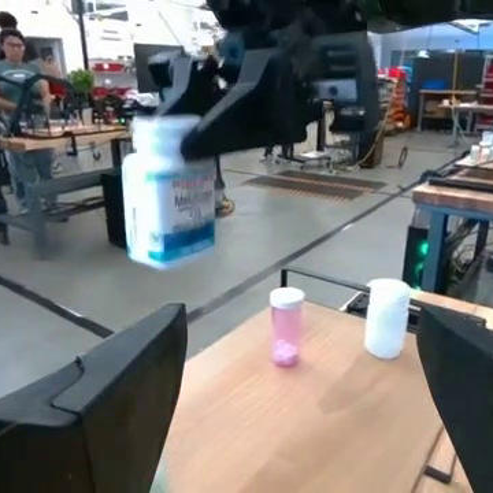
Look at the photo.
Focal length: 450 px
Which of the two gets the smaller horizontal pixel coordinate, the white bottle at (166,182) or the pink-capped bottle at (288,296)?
The white bottle

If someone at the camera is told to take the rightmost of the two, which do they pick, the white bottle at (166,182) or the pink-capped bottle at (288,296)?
The pink-capped bottle

